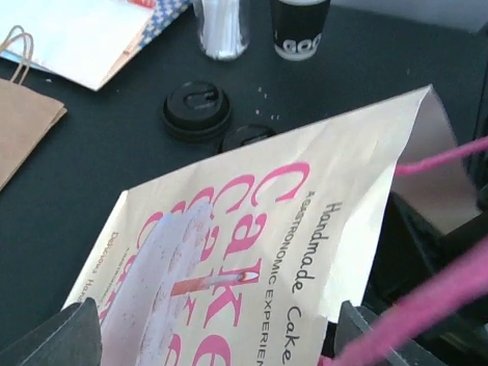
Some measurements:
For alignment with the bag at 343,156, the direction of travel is right.
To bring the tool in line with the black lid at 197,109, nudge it left.
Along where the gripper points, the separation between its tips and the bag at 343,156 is 10.7 centimeters.
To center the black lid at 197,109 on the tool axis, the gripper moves 2.9 centimeters to the left and 5.8 centimeters down.
